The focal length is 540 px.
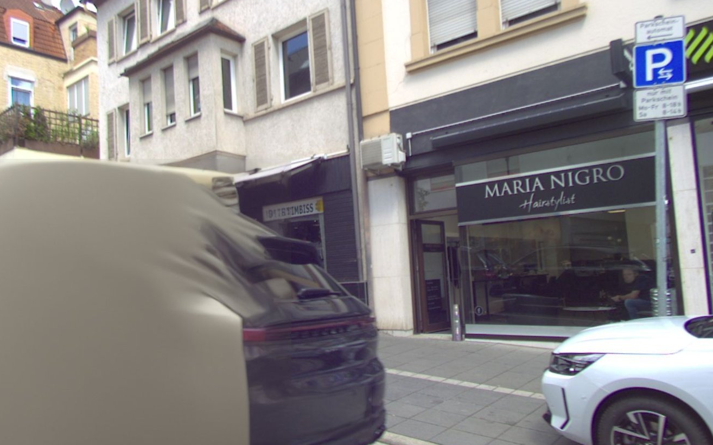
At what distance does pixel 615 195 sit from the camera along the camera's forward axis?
8.06 metres

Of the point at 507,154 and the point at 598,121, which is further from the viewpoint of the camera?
the point at 507,154

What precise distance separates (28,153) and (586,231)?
20491 mm

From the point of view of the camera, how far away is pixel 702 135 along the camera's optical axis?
24.6 feet

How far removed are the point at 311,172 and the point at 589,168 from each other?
16.9 feet

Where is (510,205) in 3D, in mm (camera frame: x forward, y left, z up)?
(8894, -2427, 252)

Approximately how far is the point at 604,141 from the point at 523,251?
40.1ft

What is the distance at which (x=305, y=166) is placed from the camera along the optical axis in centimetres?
1063

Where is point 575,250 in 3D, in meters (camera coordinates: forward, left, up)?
(19.60, -7.53, -0.93)

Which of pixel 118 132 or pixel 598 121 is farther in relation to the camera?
pixel 118 132

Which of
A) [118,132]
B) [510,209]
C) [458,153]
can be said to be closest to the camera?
[510,209]

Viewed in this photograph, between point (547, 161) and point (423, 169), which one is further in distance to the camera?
point (423, 169)

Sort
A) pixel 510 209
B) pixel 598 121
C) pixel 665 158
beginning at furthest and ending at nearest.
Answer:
pixel 510 209
pixel 598 121
pixel 665 158

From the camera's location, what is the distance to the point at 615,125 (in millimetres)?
8094

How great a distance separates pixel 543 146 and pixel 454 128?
1.51 m

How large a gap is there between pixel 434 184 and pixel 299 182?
9.24 ft

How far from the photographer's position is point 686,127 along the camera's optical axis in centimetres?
760

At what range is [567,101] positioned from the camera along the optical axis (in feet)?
27.7

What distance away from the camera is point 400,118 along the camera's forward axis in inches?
398

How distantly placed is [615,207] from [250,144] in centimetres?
756

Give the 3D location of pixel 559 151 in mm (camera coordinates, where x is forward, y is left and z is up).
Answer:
(9133, -3247, 1111)

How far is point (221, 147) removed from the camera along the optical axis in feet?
38.7

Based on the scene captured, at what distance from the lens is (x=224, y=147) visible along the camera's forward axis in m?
11.9
